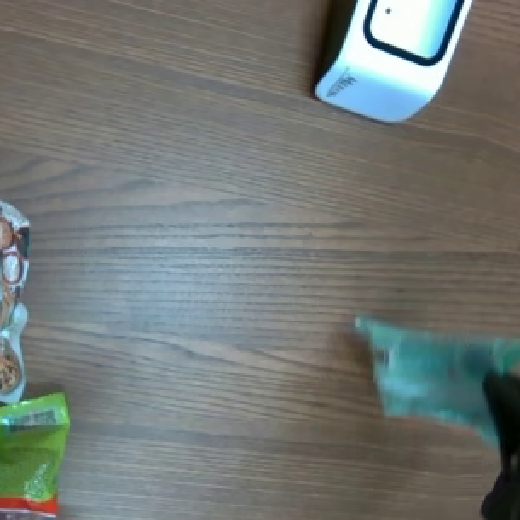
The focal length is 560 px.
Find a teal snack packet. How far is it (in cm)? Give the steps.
Pixel: (432, 365)
Edges: (428, 419), (441, 334)
Apparent size = sqrt((441 - 428)**2 + (419 - 334)**2) = 86 px
Real size ~ 6.6 cm
Depth = focal length * real size / apparent size = 560 * 6.6 / 86 = 43.0 cm
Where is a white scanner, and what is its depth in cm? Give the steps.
Pixel: (392, 36)
Edges: (327, 40), (447, 65)
Apparent size = sqrt((447 - 327)**2 + (65 - 40)**2) = 123 px
Real size ~ 9.6 cm
Depth = focal length * real size / apparent size = 560 * 9.6 / 123 = 43.7 cm
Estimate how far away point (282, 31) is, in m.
0.47
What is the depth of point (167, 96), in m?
0.44
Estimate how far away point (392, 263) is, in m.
0.49
